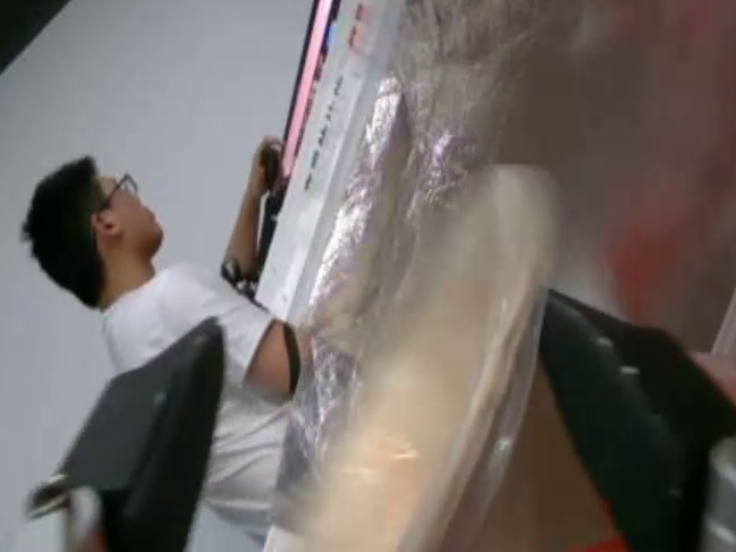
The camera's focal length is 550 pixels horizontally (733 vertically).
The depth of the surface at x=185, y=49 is 10 feet.
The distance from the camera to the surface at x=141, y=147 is 9 feet.
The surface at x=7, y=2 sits 9 feet from the camera.
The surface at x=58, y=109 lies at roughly 9 feet from the camera.
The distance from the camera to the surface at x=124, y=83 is 10 feet.
